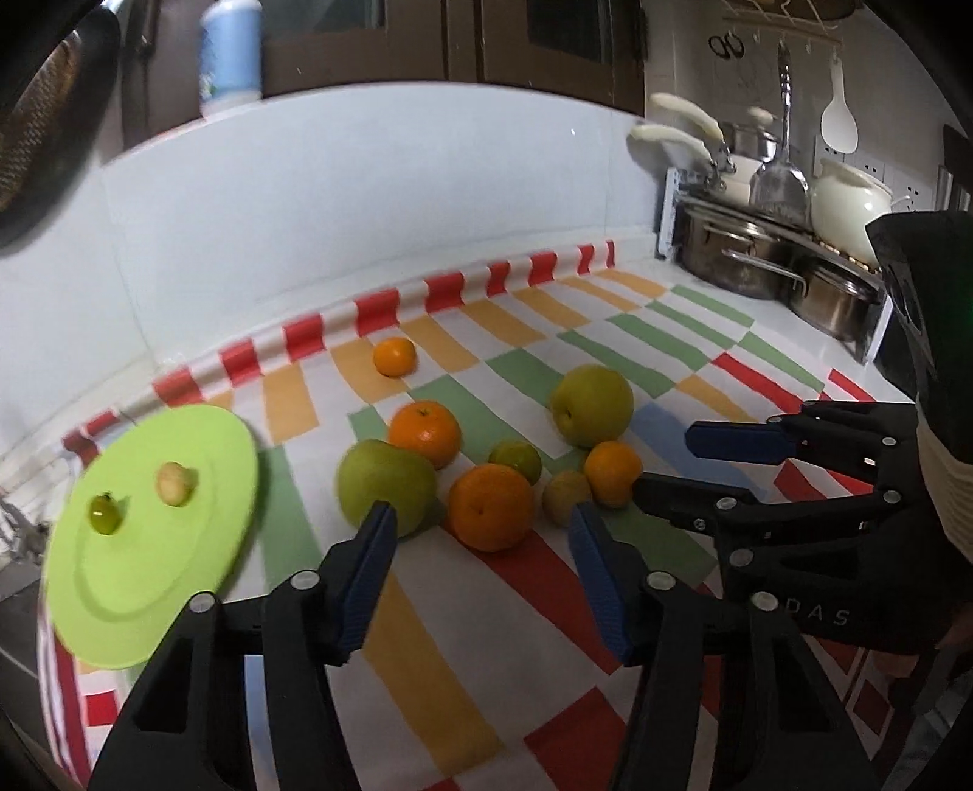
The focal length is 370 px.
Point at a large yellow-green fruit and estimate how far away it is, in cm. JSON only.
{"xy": [590, 406], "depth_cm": 20.1}
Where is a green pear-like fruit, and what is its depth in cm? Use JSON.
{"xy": [387, 478], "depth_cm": 16.0}
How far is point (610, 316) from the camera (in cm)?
37.0
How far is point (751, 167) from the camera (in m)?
0.35
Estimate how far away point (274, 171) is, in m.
0.23
